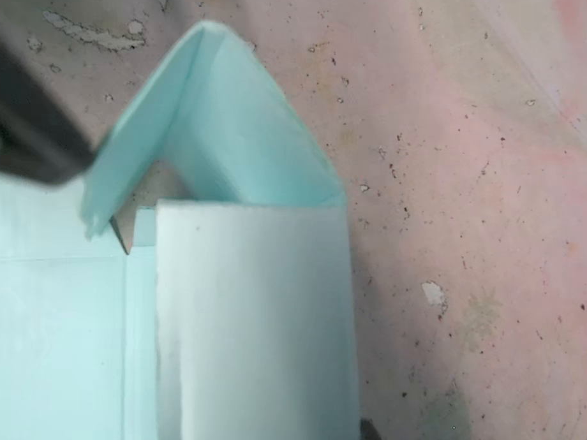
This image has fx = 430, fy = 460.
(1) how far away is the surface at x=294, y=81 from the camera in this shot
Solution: approx. 21.1 cm
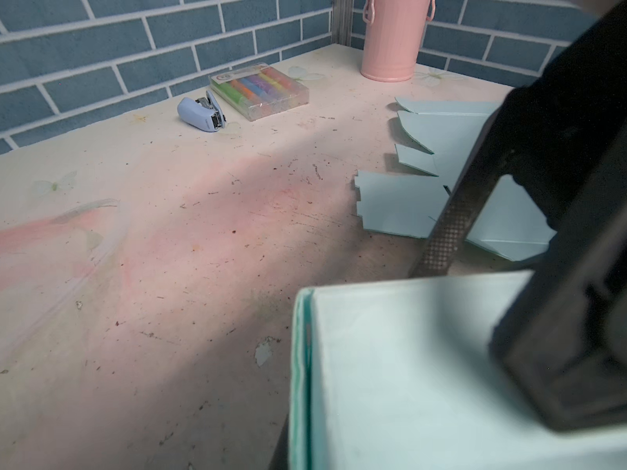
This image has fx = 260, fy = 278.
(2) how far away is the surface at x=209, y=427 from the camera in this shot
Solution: approx. 13.2 cm
